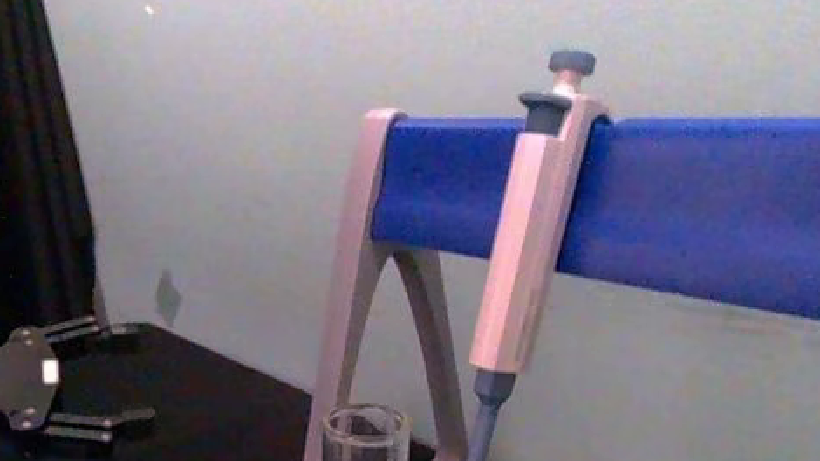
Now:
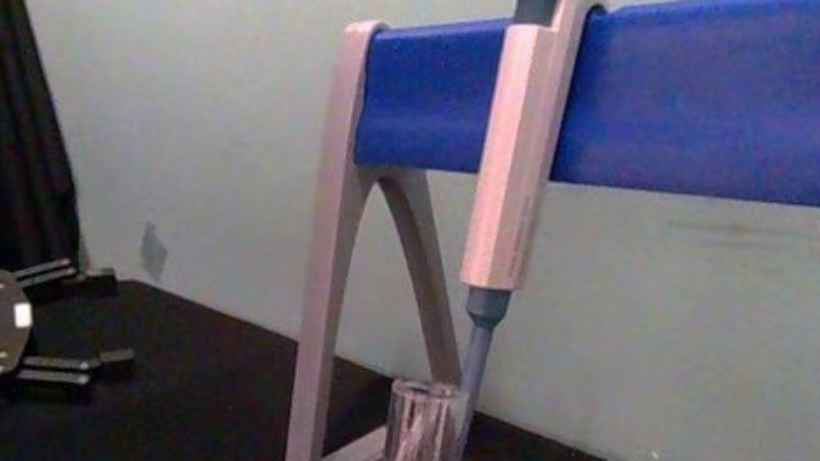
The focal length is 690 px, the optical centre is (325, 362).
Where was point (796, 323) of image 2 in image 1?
[788, 406]
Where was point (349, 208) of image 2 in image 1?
[365, 279]
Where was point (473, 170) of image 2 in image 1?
[483, 256]
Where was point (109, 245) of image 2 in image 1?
[124, 290]
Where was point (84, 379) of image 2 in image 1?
[107, 437]
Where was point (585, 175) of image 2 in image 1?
[589, 271]
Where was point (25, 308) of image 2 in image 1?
[52, 364]
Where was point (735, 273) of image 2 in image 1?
[730, 355]
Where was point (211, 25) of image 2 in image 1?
[235, 89]
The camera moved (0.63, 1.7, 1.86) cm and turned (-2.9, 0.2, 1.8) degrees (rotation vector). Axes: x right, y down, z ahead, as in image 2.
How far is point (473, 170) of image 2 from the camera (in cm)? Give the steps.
Same point in image 1: (483, 256)
Lens distortion: small
Corrected for the turn = (483, 256) rotated by (2.9, -0.2, -1.8) degrees = (478, 215)
Shift in y = 215 - 170 = 45 px
Pixels from centre = 215 - 362 = -147 px
Depth = (focal length × move down - pixels from centre × move ahead) / shift = (690 × 1.7 - (-147) × 1.86) / 45 = (1173 - (-273.42)) / 45 = 1446.42 / 45 = 32.1 cm
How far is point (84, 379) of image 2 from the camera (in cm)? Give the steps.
Same point in image 1: (107, 437)
Lens distortion: small
Corrected for the turn = (107, 437) rotated by (2.9, -0.2, -1.8) degrees = (107, 409)
Shift in y = 409 - 379 = 30 px
Pixels from centre = 409 - 362 = 47 px
Depth = (focal length × move down - pixels from centre × move ahead) / shift = (690 × 1.7 - 47 × 1.86) / 30 = (1173 - 87.42) / 30 = 1085.58 / 30 = 36.2 cm
